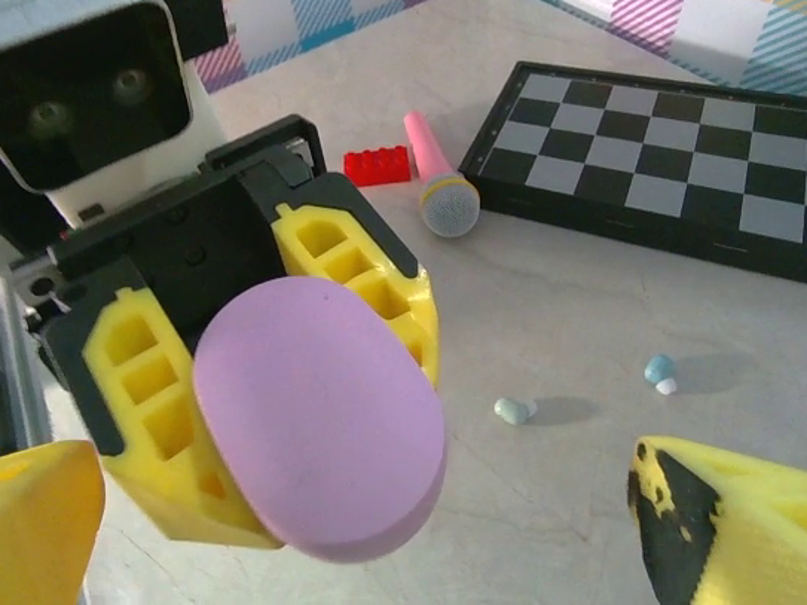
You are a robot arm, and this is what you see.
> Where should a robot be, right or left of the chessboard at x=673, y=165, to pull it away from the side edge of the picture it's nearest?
left
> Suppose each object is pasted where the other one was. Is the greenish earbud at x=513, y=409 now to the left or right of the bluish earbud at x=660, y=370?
right
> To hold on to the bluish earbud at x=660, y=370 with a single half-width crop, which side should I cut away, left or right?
left
